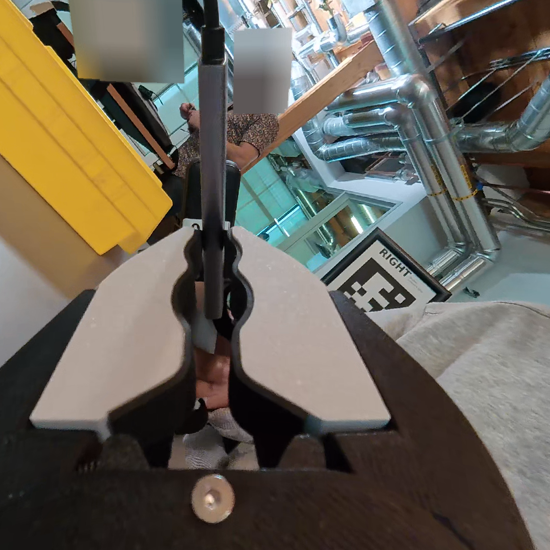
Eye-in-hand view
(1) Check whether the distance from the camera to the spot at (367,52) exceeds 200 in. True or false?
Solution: False.
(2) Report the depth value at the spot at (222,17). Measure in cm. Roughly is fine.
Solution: 459 cm.
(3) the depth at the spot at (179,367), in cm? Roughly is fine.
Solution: 7 cm.
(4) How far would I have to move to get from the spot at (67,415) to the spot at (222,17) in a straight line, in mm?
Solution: 5770 mm.
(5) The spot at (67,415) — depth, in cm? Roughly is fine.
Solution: 6 cm.
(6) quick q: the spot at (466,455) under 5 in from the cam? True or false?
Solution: True.
